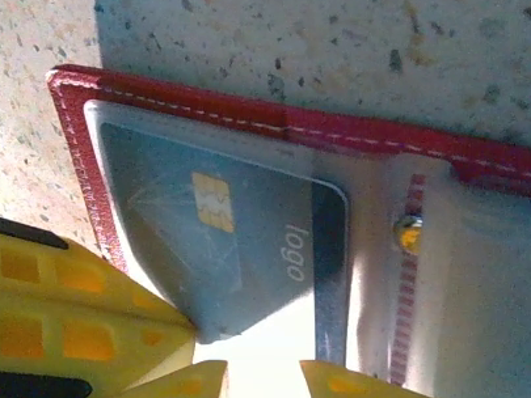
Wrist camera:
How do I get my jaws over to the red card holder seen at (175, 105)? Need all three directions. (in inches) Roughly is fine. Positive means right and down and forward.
[-1, -2, 1]
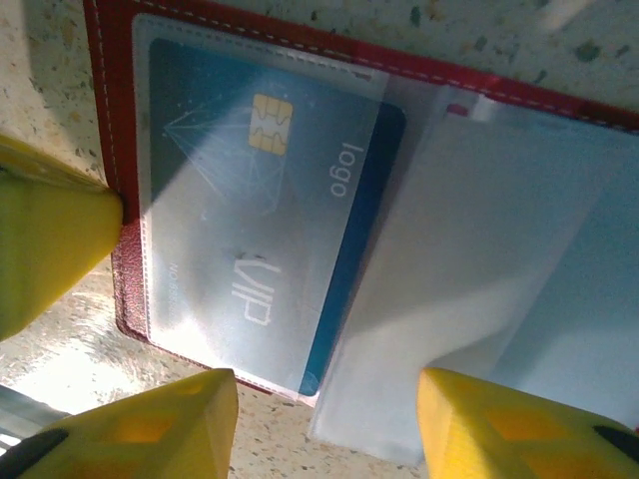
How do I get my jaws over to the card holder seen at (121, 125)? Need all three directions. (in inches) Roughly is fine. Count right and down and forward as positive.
[-2, -2, 1]
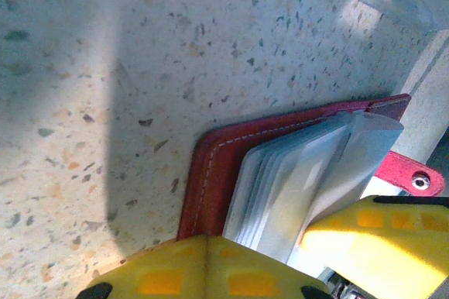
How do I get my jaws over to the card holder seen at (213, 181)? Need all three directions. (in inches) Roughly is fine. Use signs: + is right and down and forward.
[0, -1, 0]
